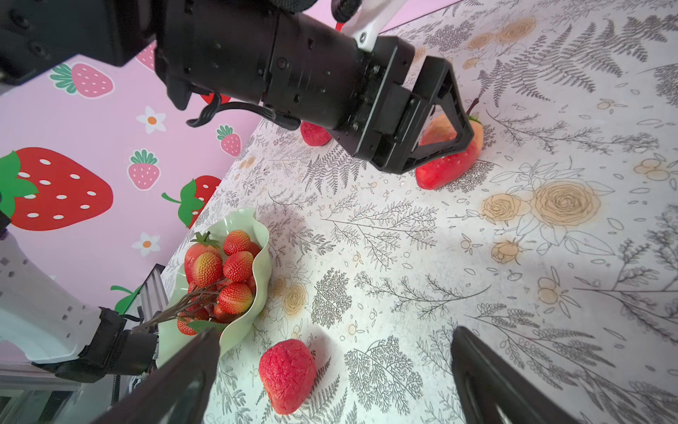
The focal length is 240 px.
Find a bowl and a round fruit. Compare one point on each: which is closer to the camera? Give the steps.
Bowl: at (263, 234), depth ~ 33.3 cm
Round fruit: at (288, 374), depth ~ 21.0 cm
Compare the depths: 21.0 < 33.3
Closer to the camera: round fruit
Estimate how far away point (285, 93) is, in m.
0.131
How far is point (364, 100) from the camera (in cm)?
14.3
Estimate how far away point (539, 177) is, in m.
0.206
